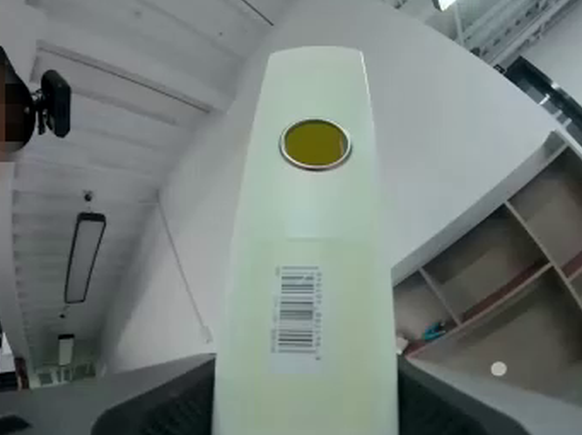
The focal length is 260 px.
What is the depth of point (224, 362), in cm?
7.5
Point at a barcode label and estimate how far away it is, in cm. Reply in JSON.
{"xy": [299, 307], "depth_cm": 8.1}
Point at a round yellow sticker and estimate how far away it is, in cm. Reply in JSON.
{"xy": [318, 144], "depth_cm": 10.1}
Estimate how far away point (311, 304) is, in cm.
8.1
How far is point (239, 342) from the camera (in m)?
0.077
